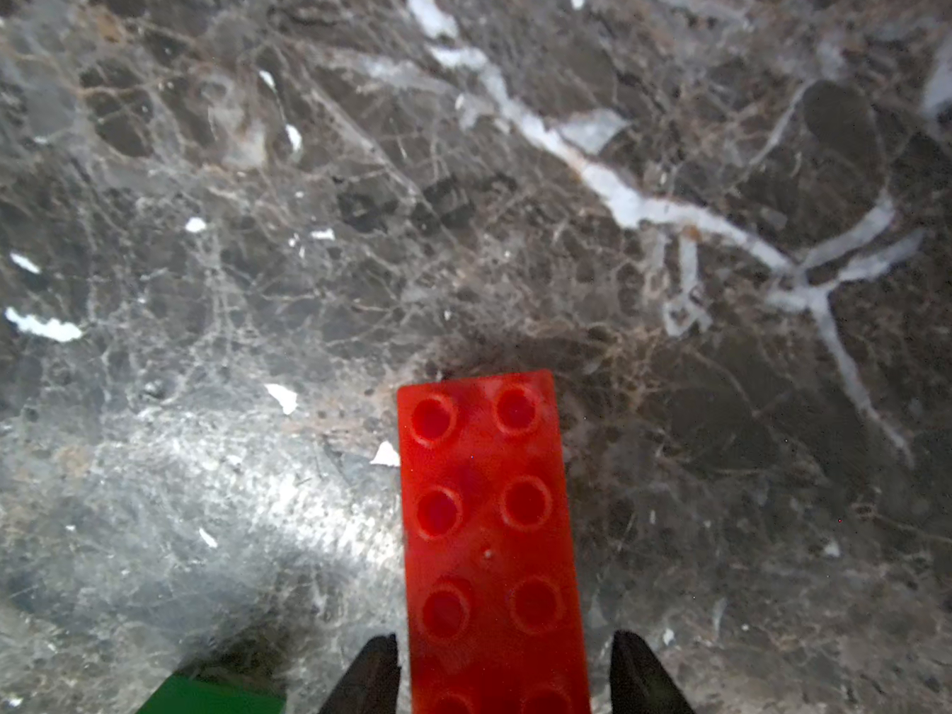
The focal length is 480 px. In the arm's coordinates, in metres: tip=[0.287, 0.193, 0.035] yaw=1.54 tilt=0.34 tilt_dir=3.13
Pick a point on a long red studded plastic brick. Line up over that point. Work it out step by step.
Long red studded plastic brick: at (496, 626)
Going straight down, the gripper lands at: (500, 658)
Offset right in the image ≈ 0.000 m
Offset up in the image ≈ 0.013 m
Image right, in the arm's axes = (cos(yaw), sin(yaw)) = (cos(1.54), sin(1.54)) = (0.031, 1.000)
Image up, in the arm's axes = (-sin(yaw), cos(yaw)) = (-1.000, 0.031)
Move = offset right × image right + offset up × image up = 0.000 × (0.031, 1.000) + 0.013 × (-1.000, 0.031) = (-0.013, 0.000) m
Goal = tip + move = (0.287, 0.193) + (-0.013, 0.000) = (0.274, 0.193) m
Length of the move = √((-0.013)² + 0.000²) = 0.013 m
Lined up already (within 0.02 m)? 0.013 < 0.02, so yes
